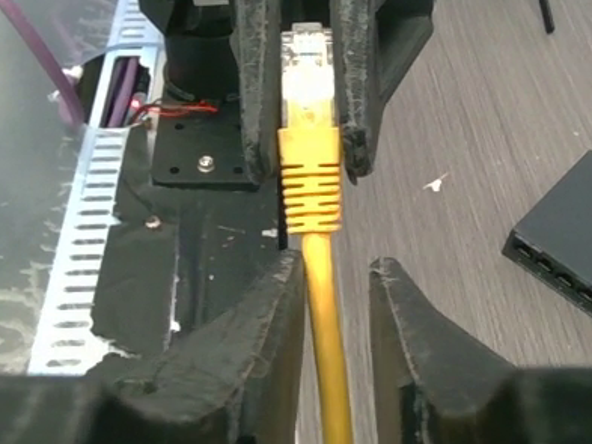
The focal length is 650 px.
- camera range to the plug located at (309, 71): 13 cm.
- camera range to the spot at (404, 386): 8 cm.
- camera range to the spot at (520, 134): 46 cm.
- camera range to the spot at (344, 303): 37 cm.
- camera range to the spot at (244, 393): 7 cm.
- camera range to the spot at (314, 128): 13 cm.
